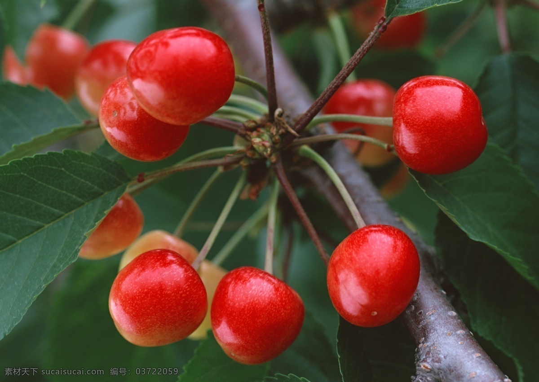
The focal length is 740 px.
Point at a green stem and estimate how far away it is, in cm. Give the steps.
Location: (220, 221)
Edges: (194, 268), (246, 171)
Apparent size = sqrt((246 - 194)^2 + (268 - 171)^2) = 110 px
Real size: about 2.6 cm
Distance = focal length * real size / apparent size = 740 * 2.6 / 110 = 17.5 cm
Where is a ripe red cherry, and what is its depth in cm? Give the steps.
Location: (181, 74)
Edges: (128, 80), (234, 70)
Apparent size = sqrt((234 - 128)^2 + (80 - 70)^2) = 106 px
Real size: about 2.1 cm
Distance = focal length * real size / apparent size = 740 * 2.1 / 106 = 14.7 cm
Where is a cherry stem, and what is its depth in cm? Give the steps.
Location: (338, 79)
Edges: (295, 131), (388, 20)
Apparent size = sqrt((388 - 295)^2 + (131 - 20)^2) = 145 px
Real size: about 3.0 cm
Distance = focal length * real size / apparent size = 740 * 3.0 / 145 = 15.3 cm
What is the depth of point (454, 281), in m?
0.17
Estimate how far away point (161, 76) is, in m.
0.14
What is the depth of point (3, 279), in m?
0.16
